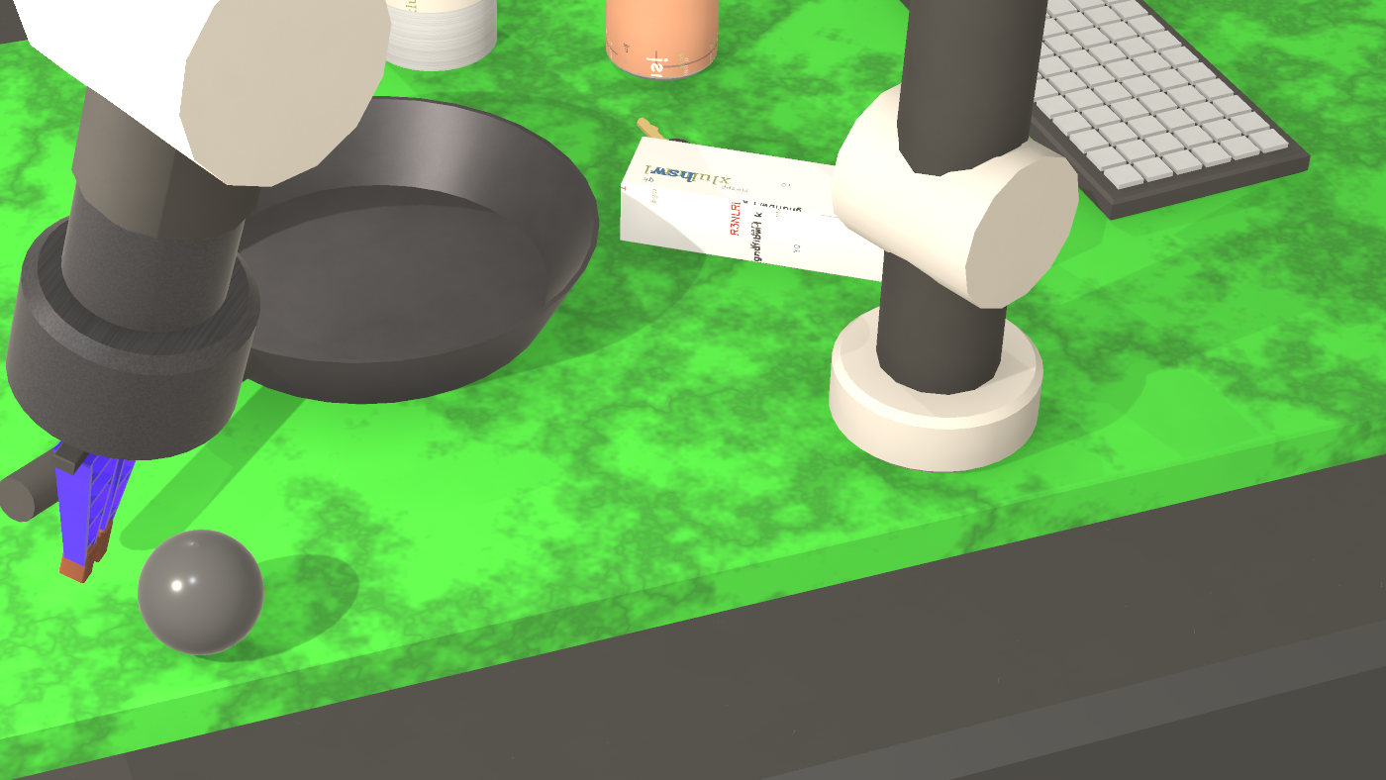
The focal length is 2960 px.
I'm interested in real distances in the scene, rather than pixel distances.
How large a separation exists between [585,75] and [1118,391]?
0.403 metres

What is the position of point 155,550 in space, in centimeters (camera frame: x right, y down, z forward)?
(-24.1, 7.2, 132.9)

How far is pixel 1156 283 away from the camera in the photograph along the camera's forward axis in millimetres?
1592

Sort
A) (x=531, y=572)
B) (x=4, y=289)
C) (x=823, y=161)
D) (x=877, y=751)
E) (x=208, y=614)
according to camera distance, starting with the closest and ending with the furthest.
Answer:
(x=877, y=751), (x=208, y=614), (x=531, y=572), (x=4, y=289), (x=823, y=161)

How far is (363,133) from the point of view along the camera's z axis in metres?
1.633

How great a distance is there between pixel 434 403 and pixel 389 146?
0.202 metres

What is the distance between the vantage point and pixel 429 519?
142.5 centimetres

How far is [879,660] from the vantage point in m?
2.228

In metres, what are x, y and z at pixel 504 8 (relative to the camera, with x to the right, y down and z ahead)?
(-0.114, -0.231, 1.795)

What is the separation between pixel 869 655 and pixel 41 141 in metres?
0.827

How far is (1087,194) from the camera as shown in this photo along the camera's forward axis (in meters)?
1.651

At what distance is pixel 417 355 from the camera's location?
1.452 metres

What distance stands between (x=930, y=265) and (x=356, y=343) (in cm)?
31.5

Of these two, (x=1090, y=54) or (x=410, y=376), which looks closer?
(x=410, y=376)

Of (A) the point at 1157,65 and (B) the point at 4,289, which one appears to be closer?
(B) the point at 4,289

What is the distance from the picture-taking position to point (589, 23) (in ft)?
5.855

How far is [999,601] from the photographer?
228.4 cm
